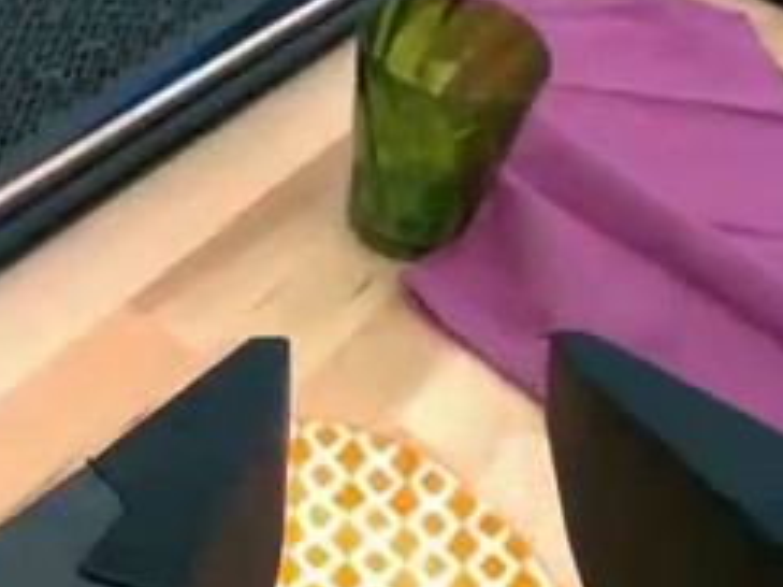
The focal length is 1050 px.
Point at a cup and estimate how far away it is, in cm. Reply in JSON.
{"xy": [443, 120], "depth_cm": 46.2}
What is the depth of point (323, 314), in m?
0.50
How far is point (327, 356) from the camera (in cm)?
48.2
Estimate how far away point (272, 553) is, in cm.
9.3
